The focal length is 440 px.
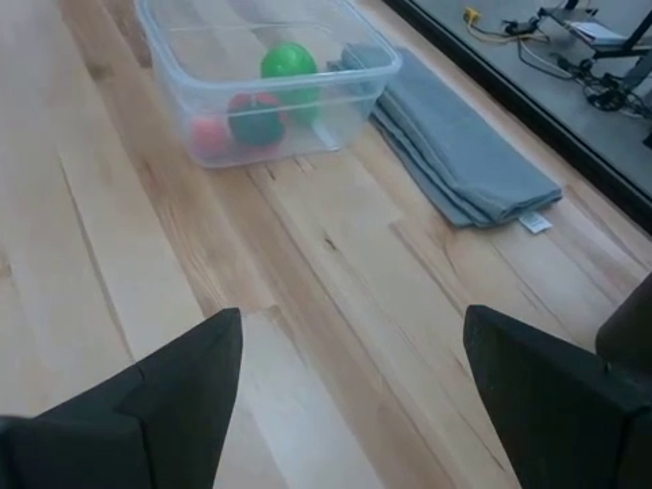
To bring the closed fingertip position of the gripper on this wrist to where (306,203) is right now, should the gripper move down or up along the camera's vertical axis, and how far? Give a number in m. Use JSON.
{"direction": "up", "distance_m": 0.051}

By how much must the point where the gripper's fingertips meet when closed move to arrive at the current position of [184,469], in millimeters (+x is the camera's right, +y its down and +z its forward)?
(-30, 17, -39)

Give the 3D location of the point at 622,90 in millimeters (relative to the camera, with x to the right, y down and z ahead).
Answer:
(2037, -1059, 3080)

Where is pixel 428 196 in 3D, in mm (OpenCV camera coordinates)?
(86, -40, 373)

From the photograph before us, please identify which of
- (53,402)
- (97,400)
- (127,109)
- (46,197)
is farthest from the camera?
(127,109)

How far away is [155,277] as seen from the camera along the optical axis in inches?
10.45

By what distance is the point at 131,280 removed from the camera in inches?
10.23

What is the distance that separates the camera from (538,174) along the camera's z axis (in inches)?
16.13

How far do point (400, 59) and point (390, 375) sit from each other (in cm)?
22.4

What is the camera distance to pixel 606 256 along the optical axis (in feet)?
1.271

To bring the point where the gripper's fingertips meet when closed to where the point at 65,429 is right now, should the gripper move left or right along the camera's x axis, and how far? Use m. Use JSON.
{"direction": "left", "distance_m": 0.033}

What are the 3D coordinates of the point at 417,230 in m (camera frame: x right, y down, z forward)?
(0.071, -0.011, 0.348)

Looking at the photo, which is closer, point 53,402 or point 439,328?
point 53,402

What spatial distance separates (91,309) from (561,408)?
0.242 metres

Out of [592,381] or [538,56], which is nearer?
[592,381]

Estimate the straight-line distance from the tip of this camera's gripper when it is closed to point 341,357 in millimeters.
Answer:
162

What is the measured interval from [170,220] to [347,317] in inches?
5.27

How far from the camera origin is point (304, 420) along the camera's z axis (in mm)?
235

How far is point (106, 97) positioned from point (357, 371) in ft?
0.960

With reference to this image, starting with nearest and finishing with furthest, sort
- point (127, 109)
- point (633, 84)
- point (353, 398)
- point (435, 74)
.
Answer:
point (353, 398) → point (127, 109) → point (435, 74) → point (633, 84)

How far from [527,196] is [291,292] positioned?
0.226m

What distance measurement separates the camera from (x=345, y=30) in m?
0.375

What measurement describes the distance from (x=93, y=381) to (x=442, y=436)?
190 mm

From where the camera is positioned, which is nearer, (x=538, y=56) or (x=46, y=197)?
(x=46, y=197)

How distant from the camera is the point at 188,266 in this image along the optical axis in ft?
0.905

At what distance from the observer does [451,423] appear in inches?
10.06

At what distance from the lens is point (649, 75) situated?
3102 mm
